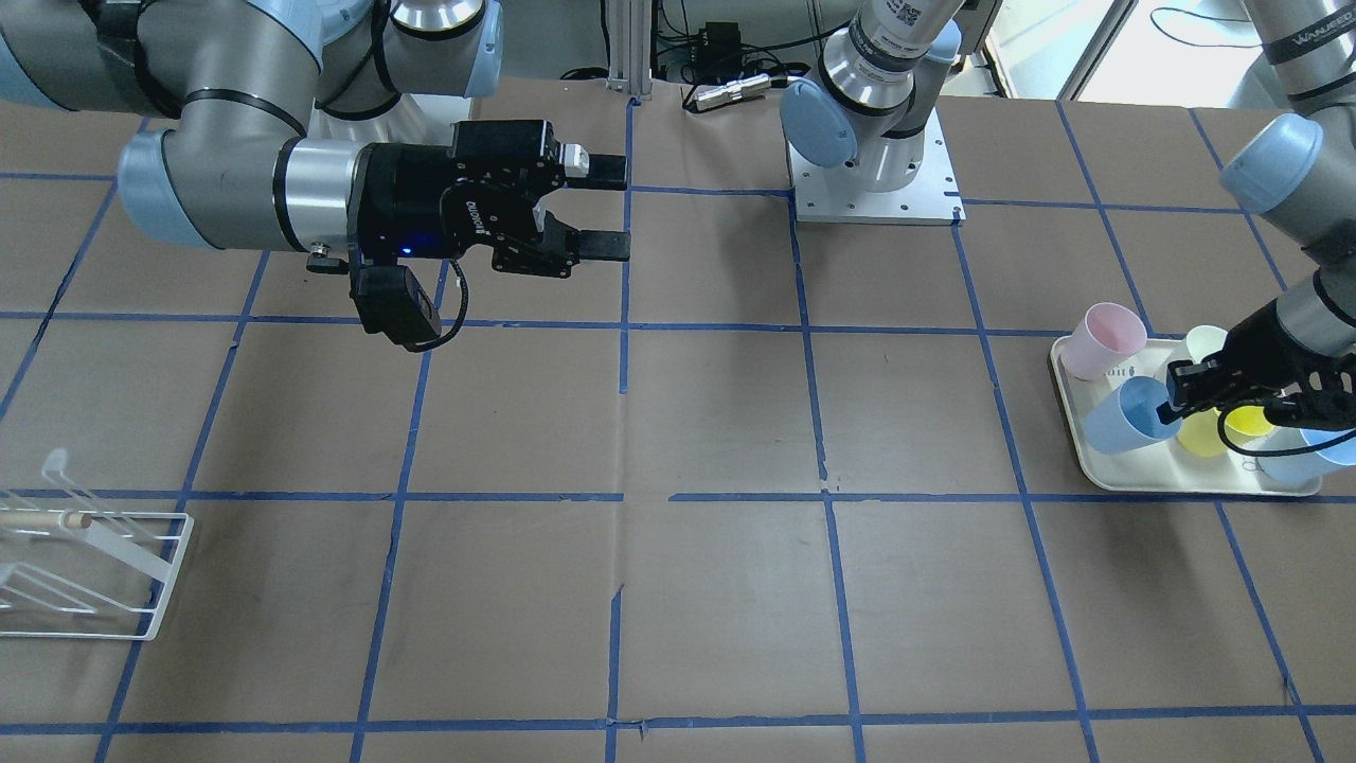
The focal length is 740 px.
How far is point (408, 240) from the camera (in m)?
0.48
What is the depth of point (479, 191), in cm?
47.0
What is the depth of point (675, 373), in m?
0.94
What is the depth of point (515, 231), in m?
0.51
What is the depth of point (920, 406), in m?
0.94
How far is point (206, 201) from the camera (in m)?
0.47
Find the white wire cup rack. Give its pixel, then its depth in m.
(76, 564), 0.782 m
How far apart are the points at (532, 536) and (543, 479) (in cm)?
6.9
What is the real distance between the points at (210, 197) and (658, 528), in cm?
53.5
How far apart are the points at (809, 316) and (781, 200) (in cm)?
20.7
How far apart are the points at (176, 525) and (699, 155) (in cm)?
83.7
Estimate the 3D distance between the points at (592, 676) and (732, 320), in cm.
47.7
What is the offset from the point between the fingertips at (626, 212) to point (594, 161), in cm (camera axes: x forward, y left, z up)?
-5.4, 1.6, 1.8
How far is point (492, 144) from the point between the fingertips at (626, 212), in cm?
10.5
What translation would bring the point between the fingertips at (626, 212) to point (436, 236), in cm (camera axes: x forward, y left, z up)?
-2.9, 12.1, -2.3
